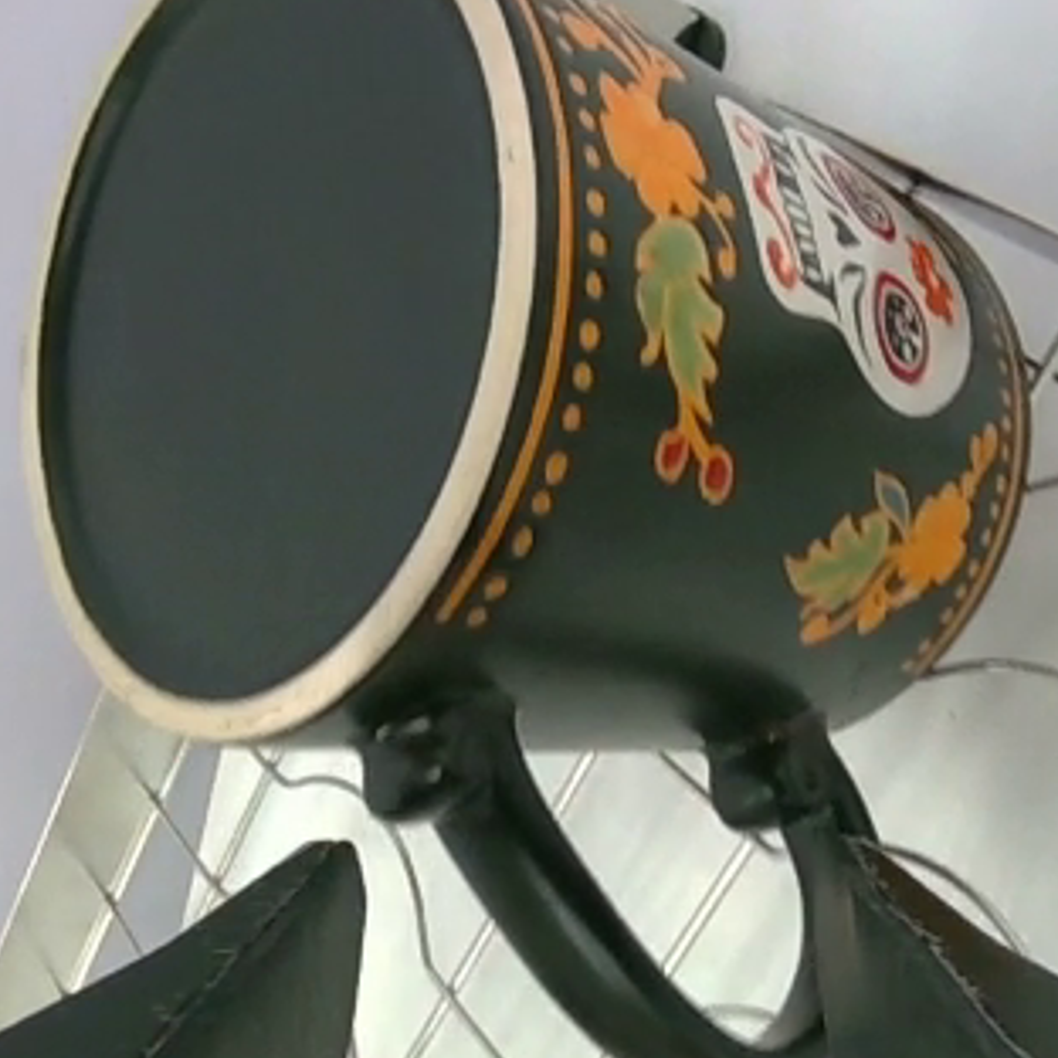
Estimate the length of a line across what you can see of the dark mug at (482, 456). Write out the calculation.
True span ≈ 14.0 cm
Endpoints: (60, 210), (895, 698)
Apparent span = √((895 − 60)² + (698 − 210)²) = 967 px
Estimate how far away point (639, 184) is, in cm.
13.4
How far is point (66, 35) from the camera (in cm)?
39.0
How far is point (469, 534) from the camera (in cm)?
13.0
